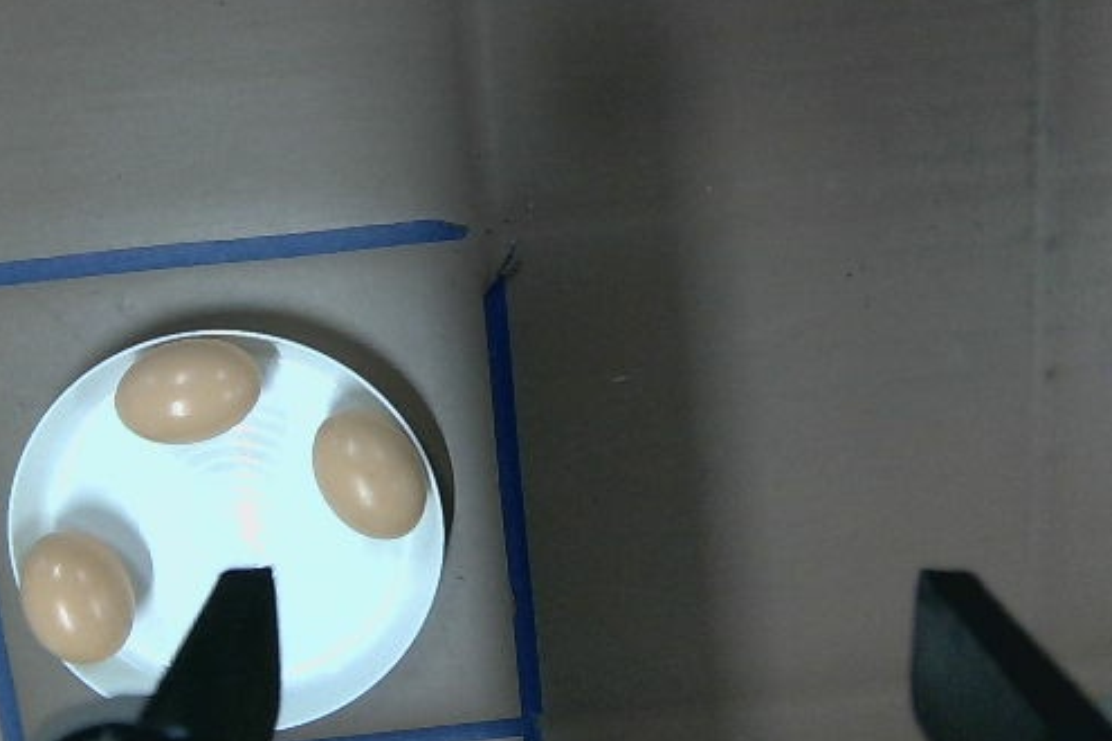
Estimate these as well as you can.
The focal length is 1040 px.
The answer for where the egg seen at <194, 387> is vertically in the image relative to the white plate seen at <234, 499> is up.
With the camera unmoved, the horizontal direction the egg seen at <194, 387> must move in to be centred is right.
